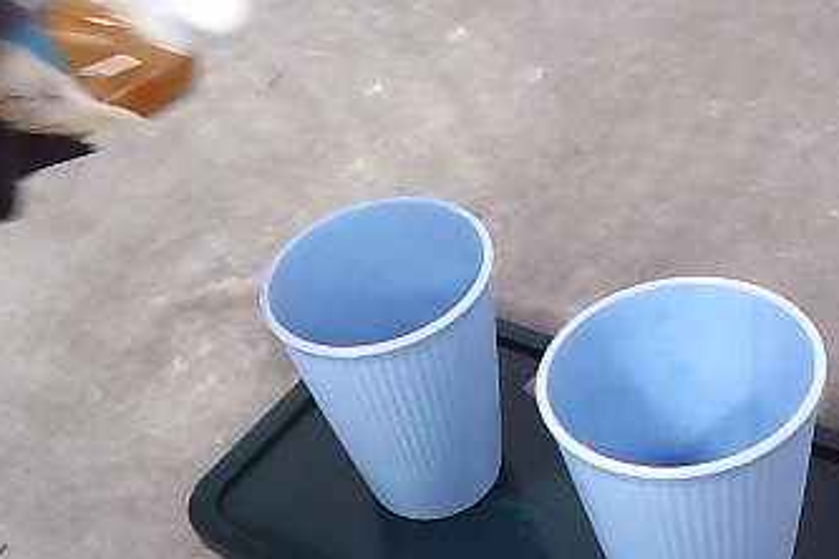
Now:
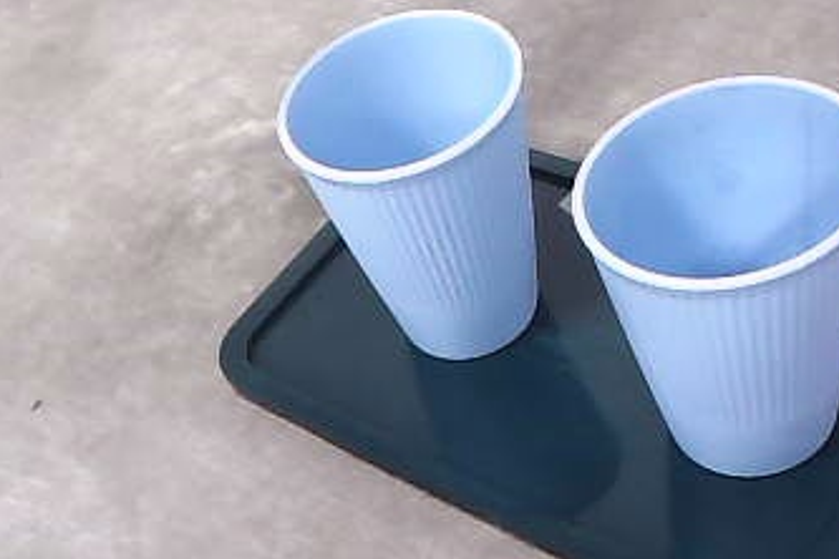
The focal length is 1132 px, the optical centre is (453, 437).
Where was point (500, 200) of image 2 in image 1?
[468, 375]
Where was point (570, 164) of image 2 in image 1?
[535, 337]
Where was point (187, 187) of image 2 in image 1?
[166, 338]
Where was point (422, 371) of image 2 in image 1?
[386, 531]
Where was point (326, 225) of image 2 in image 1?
[298, 383]
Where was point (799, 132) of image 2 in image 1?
[748, 329]
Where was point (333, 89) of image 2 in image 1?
[314, 264]
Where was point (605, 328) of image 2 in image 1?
[565, 495]
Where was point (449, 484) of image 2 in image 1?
out of view
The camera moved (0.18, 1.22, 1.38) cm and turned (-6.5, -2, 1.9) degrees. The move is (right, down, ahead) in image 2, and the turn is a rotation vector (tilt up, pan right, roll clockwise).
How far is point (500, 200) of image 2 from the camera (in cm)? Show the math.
Match in image 1: (468, 375)
Lens distortion: small
Corrected for the turn = (468, 375) rotated by (6.5, 2, -1.9) degrees = (504, 244)
Disparity in y = 244 - 200 = 44 px
Pixels from centre = 244 - 437 = -193 px
Depth = (focal length · move down - pixels from centre · move ahead) / disparity = (1132 · 1.22 - (-193) · 1.38) / 44 = (1381.04 - (-266.34)) / 44 = 1647.38 / 44 = 37.4 cm
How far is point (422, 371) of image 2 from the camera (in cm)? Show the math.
Match in image 1: (386, 531)
Lens distortion: small
Corrected for the turn = (386, 531) rotated by (6.5, 2, -1.9) degrees = (427, 404)
Disparity in y = 404 - 371 = 33 px
Pixels from centre = 404 - 437 = -33 px
Depth = (focal length · move down - pixels from centre · move ahead) / disparity = (1132 · 1.22 - (-33) · 1.38) / 33 = (1381.04 - (-45.54)) / 33 = 1426.58 / 33 = 43.2 cm
